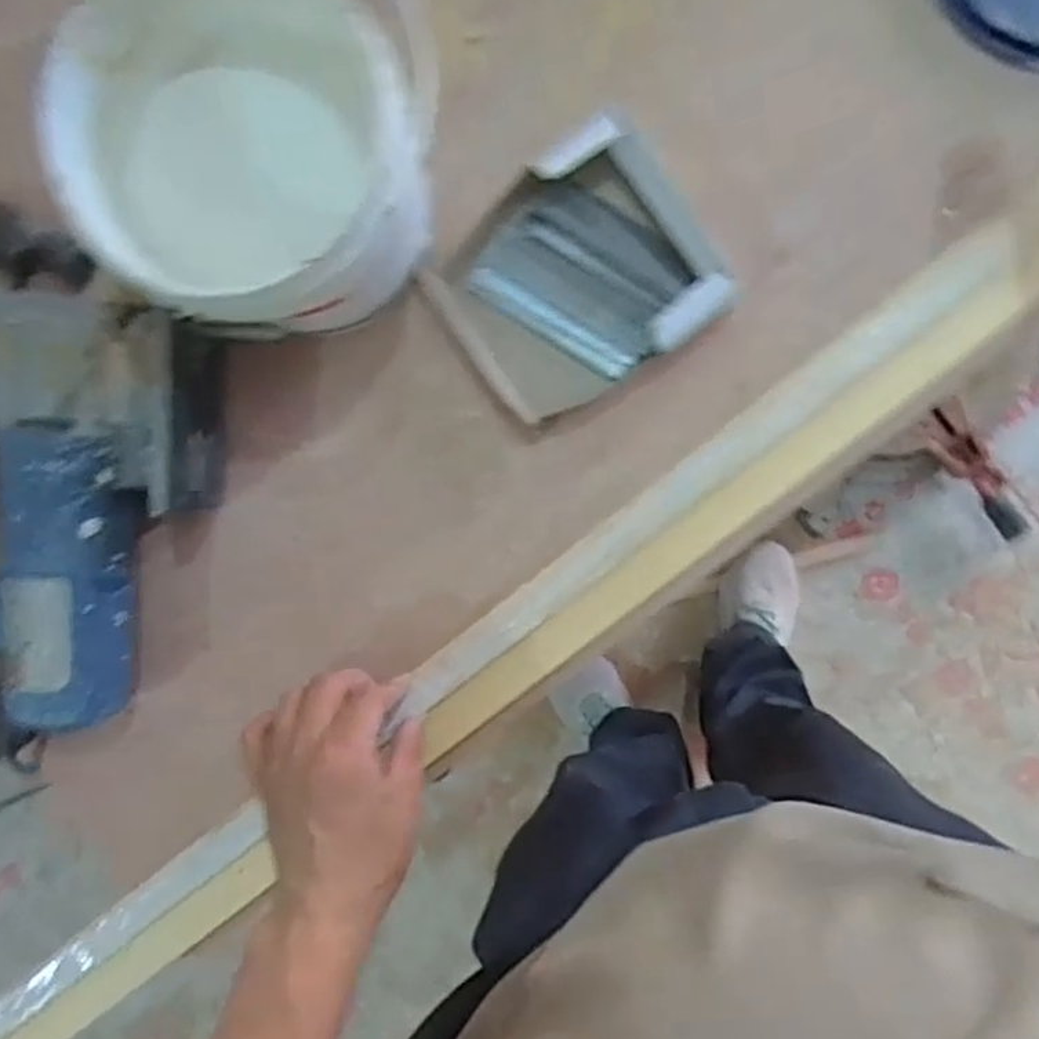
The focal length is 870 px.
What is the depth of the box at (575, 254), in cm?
50.2
